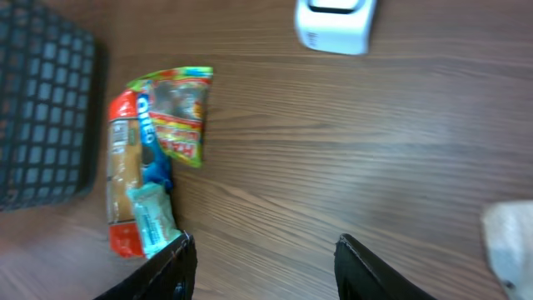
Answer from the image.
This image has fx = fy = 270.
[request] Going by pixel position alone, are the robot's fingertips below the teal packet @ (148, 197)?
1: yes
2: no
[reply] 1
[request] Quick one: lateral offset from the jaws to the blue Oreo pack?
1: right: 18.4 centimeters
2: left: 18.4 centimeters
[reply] 2
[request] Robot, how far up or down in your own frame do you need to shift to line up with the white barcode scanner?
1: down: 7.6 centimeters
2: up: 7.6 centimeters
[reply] 2
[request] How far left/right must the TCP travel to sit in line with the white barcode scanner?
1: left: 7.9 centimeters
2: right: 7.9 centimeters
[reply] 2
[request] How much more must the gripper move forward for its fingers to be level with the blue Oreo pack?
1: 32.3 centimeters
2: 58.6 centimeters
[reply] 1
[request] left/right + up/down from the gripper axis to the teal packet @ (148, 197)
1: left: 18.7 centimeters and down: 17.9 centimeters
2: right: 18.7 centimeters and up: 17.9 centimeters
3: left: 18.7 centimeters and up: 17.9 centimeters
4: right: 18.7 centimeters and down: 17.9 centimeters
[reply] 1
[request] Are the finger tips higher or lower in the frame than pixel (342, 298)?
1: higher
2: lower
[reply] 1
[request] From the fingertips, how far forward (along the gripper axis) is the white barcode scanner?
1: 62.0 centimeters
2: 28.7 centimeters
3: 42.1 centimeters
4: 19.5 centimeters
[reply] 2
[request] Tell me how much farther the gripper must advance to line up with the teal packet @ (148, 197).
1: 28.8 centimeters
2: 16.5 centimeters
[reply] 1
